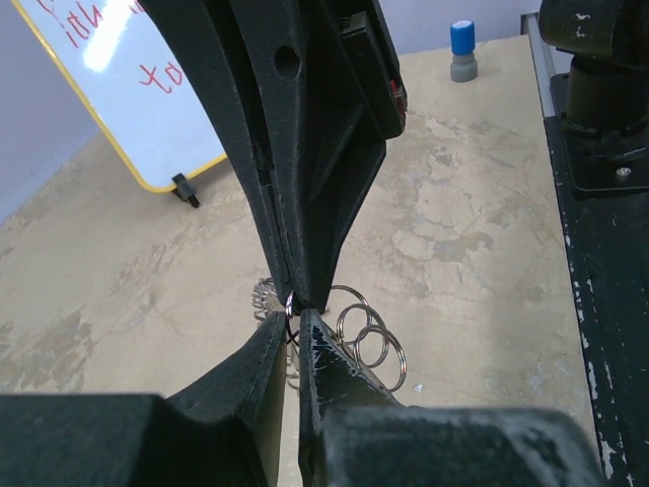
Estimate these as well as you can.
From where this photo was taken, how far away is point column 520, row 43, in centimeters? 57.7
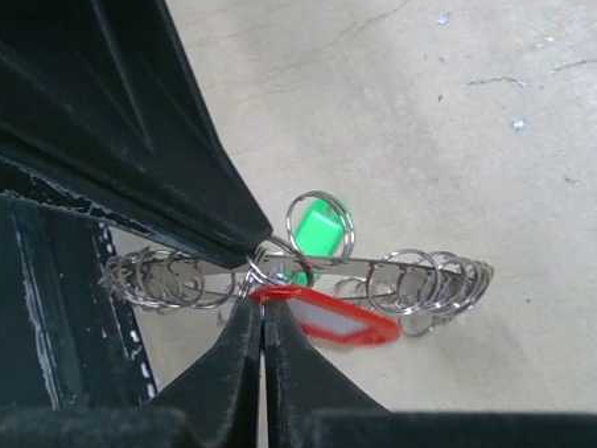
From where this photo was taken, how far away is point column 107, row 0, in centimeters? 14.8
